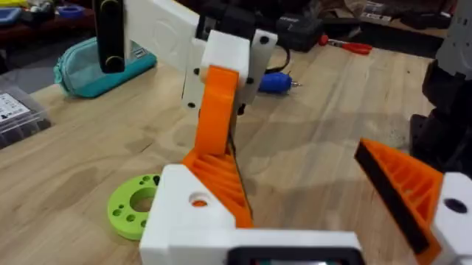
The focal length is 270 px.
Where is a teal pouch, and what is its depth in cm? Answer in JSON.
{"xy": [84, 82], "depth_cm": 52.9}
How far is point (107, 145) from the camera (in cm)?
43.6
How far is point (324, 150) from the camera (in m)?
0.45
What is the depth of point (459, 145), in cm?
38.1
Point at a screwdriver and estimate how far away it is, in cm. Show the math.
Location: (277, 83)
Opposite edges: (280, 72), (280, 93)
Apparent span = 93 - 72 = 21 px
Actual span ≈ 4.3 cm
Depth = focal length · actual span / apparent span = 270 · 4.3 / 21 = 55.3 cm
